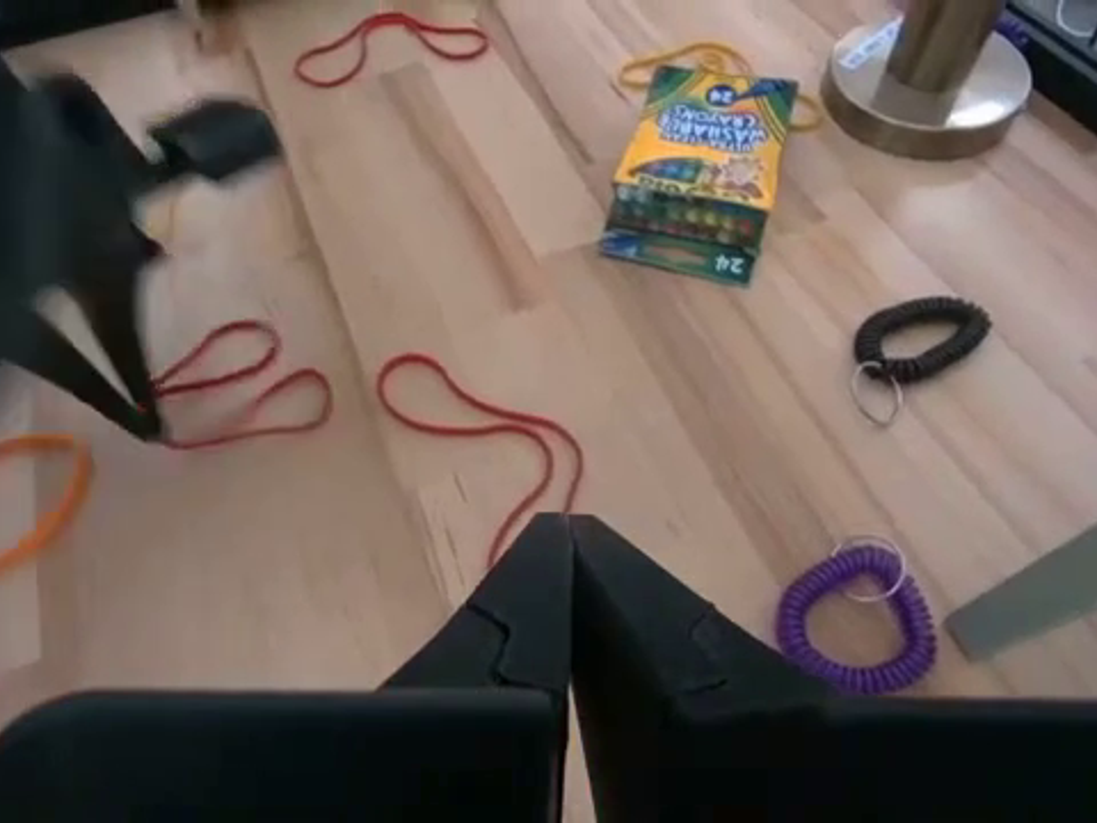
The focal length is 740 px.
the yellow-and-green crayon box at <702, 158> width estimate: 70 mm.
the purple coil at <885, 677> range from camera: 237 mm.
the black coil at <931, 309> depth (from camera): 313 mm.
